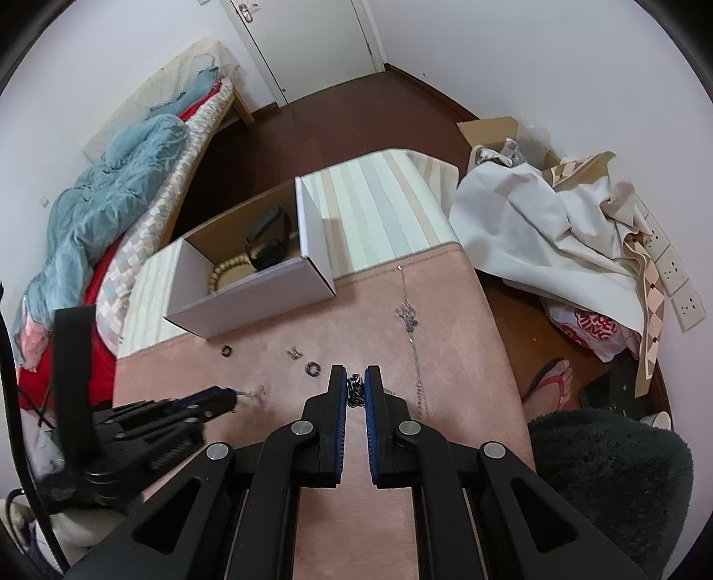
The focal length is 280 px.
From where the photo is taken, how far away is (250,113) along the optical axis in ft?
5.708

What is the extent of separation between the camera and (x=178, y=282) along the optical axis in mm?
281

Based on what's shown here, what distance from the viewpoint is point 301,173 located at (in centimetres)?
118.0

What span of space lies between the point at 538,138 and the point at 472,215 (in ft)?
1.221

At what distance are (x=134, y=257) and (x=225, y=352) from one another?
18.71 inches

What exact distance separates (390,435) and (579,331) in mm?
623

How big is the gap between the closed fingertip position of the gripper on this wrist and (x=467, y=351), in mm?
131

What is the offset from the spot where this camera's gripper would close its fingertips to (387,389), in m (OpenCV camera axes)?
(0.027, 0.036, 0.095)

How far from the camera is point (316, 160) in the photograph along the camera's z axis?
3.942ft

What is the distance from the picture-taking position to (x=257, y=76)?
149.9cm

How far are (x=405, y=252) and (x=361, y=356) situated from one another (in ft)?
0.381

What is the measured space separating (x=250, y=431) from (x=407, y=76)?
211.3 centimetres

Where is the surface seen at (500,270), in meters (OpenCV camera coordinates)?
(0.358, -0.083, 0.603)

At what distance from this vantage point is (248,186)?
4.190 feet

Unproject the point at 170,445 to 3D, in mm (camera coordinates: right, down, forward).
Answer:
(-100, 77, 110)

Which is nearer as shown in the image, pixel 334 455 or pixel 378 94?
pixel 334 455

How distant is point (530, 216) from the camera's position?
0.507 meters

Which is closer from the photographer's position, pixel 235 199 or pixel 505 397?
pixel 505 397

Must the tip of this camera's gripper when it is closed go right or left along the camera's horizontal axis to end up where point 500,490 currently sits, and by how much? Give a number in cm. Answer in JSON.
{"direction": "right", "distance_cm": 3.3}

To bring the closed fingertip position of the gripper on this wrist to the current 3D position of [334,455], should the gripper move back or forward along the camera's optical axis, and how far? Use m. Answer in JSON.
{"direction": "back", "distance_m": 0.061}

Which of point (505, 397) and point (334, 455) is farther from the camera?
point (505, 397)

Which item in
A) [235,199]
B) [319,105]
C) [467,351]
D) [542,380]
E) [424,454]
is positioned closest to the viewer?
[424,454]

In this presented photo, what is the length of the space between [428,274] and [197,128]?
1.269 m

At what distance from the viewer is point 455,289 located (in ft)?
0.808

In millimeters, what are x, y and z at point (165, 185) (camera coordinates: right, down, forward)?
(-601, -376, 665)

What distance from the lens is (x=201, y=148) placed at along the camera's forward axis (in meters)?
0.894

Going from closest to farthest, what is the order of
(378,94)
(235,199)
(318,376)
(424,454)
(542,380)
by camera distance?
(424,454) → (318,376) → (542,380) → (235,199) → (378,94)
